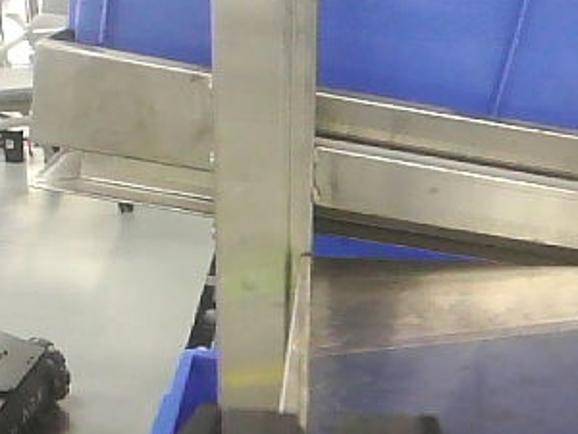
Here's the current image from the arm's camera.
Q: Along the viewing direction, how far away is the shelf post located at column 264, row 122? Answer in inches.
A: 23.2
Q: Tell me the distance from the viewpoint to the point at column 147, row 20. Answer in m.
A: 0.666
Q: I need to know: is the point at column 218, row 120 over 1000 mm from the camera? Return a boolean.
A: False
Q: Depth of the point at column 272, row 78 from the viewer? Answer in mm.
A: 580
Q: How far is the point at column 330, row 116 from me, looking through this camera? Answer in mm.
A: 637
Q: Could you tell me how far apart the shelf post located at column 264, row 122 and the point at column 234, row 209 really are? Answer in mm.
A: 59
